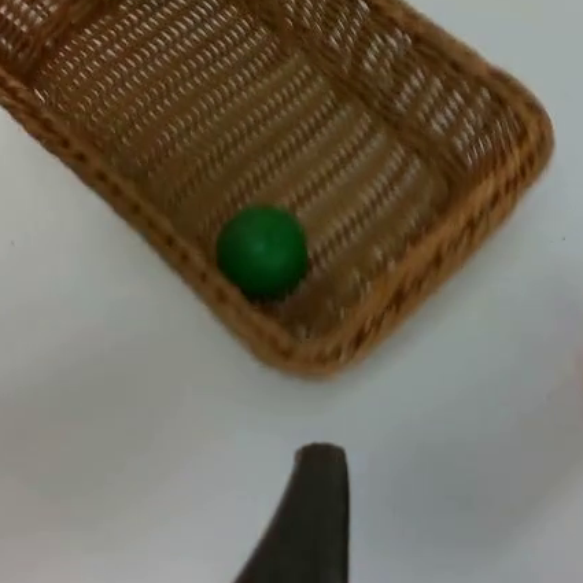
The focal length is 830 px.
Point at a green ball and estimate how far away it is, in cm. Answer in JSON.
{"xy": [261, 243], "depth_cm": 48.7}
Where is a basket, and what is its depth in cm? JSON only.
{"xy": [244, 72], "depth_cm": 60.6}
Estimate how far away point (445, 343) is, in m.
0.521
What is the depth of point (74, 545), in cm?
44.4
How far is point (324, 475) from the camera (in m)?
0.105
